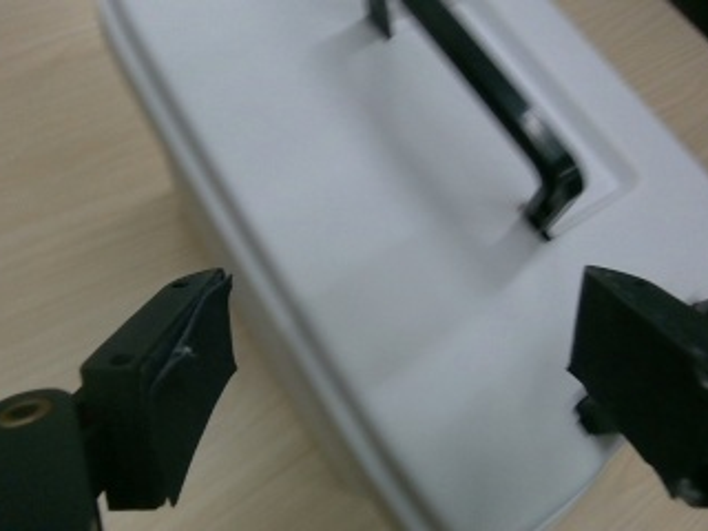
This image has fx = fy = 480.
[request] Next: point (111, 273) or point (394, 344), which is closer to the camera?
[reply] Point (394, 344).
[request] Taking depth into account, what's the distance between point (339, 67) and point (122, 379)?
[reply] 14.7cm.
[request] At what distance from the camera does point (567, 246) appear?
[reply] 17.1cm.
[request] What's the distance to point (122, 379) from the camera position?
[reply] 6.4cm.
